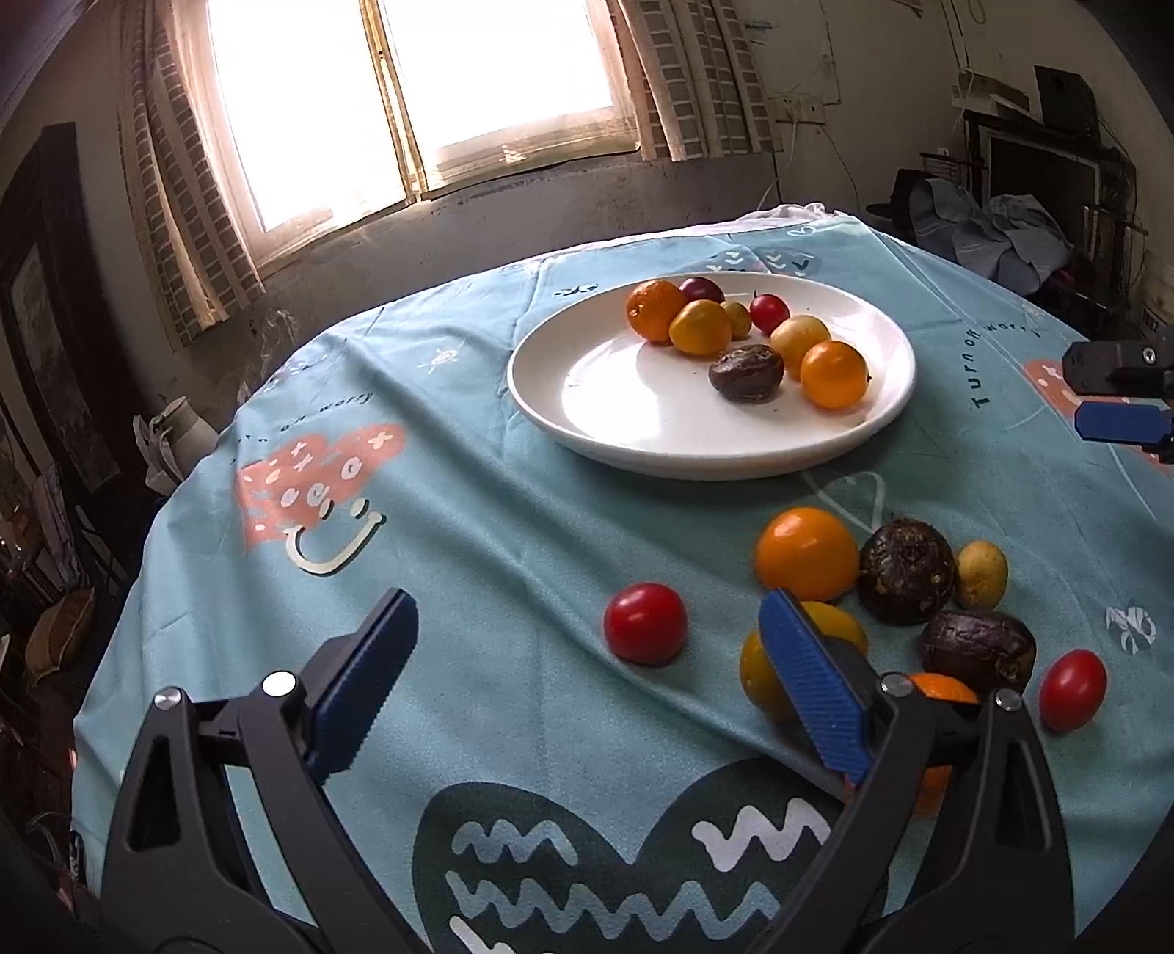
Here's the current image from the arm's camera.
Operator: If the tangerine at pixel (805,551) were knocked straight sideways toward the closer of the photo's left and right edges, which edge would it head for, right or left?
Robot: Right.
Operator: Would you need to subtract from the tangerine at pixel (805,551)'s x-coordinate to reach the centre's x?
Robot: Yes.
